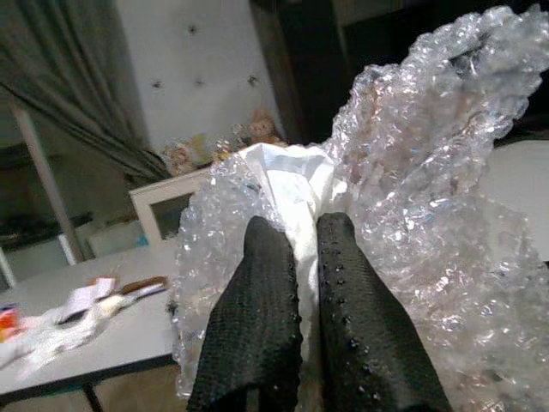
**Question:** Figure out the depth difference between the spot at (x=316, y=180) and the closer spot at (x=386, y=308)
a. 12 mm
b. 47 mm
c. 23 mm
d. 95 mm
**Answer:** b

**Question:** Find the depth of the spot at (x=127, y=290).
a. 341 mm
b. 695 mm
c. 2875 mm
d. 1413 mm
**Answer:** b

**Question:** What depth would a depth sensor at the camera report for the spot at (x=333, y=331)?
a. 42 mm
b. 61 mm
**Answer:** b

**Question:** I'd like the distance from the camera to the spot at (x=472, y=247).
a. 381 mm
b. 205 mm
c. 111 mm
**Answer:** c

